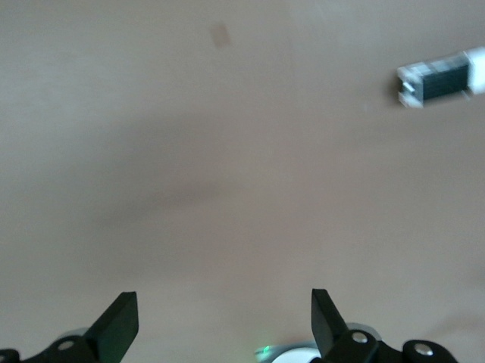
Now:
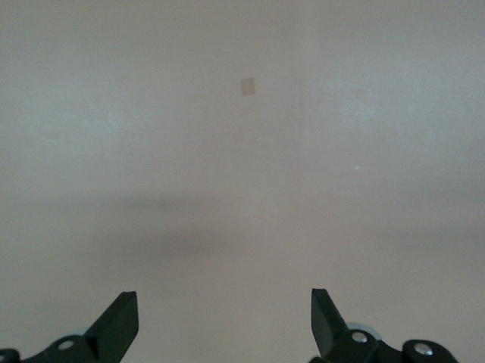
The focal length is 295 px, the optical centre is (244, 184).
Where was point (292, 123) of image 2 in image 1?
[283, 71]
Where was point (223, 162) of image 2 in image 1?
[213, 135]
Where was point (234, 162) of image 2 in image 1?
[226, 131]
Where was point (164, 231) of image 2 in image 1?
[169, 221]
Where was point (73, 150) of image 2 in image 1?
[40, 160]
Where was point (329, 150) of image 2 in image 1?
[331, 93]
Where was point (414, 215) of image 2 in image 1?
[435, 146]
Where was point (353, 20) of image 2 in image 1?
out of view
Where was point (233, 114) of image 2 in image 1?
[211, 76]
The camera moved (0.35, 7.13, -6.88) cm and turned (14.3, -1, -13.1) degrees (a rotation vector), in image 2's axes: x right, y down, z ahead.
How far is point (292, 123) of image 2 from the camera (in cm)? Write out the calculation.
In image 1: (283, 71)
Lens distortion: small
With the camera's turn undone = (283, 71) rotated by (-14.3, 1, 13.1) degrees = (301, 160)
Disparity in y = 160 - 123 = 37 px
Pixels from centre = 160 - 184 = -24 px
Depth = (focal length * move down - pixels from centre * move ahead) / disparity = (295 * 7.13 - (-24) * (-6.88)) / 37 = (2103.35 - 165.12) / 37 = 1938.23 / 37 = 52.4 cm
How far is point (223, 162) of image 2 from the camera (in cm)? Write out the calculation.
In image 1: (213, 135)
Lens distortion: small
With the camera's turn undone = (213, 135) rotated by (-14.3, 1, 13.1) degrees = (222, 203)
Disparity in y = 203 - 162 = 41 px
Pixels from centre = 203 - 184 = 19 px
Depth = (focal length * move down - pixels from centre * move ahead) / disparity = (295 * 7.13 - 19 * (-6.88)) / 41 = (2103.35 - (-130.72)) / 41 = 2234.07 / 41 = 54.5 cm
